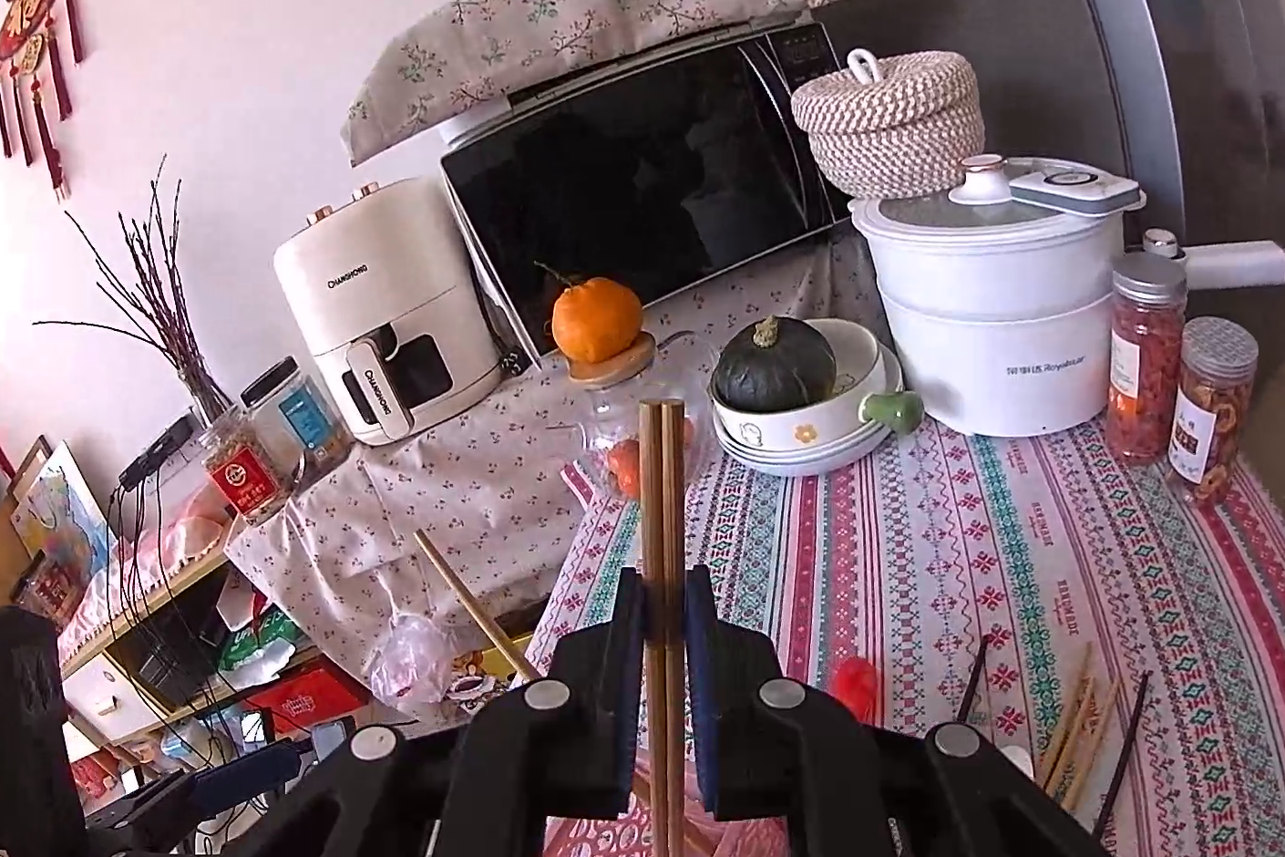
1. Which way, left or right, should the microwave at column 663, row 169 be dragged across the image to reach the white pot at column 1012, row 378?
right
2. To get to the dark squash, must the white pot at column 1012, row 378 move right or left in the picture?
left
3. Is the dark squash narrower than 70 millimetres or not? (Y/N)
N
